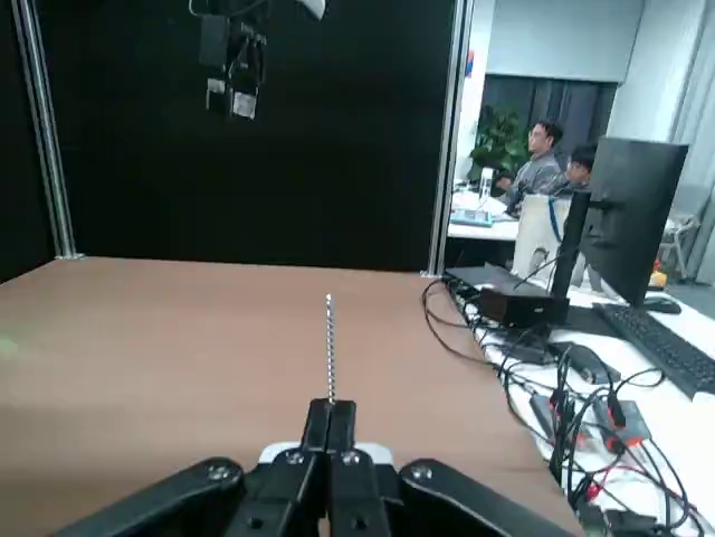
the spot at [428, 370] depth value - 32.8 inches
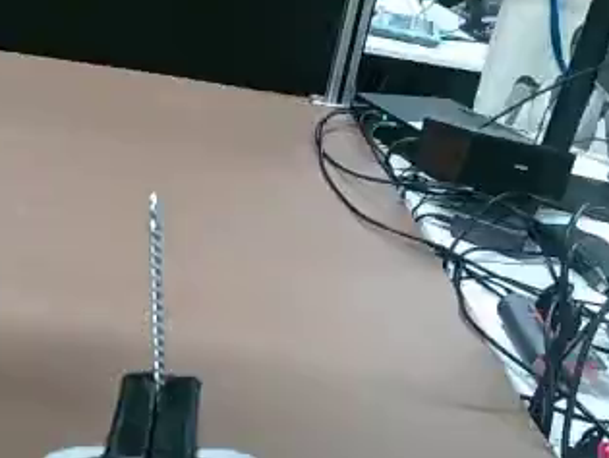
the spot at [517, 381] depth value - 26.4 inches
